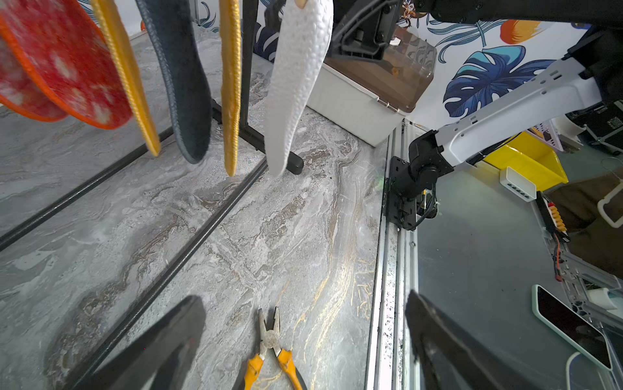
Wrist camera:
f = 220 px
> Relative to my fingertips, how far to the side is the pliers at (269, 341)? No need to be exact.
left by 0.05 m
